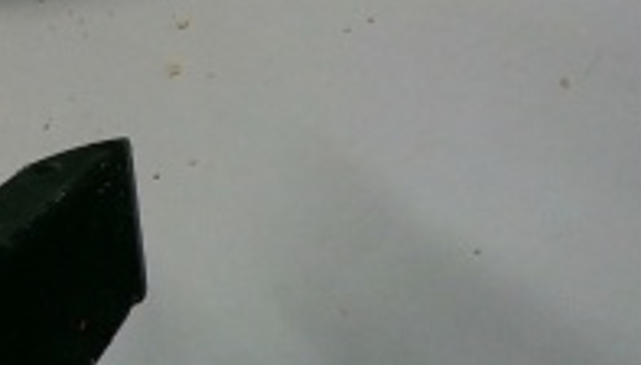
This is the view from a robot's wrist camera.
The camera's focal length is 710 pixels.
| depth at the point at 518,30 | 13.6cm. |
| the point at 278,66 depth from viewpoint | 15.1cm. |
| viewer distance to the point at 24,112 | 16.6cm. |
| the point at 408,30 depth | 14.5cm. |
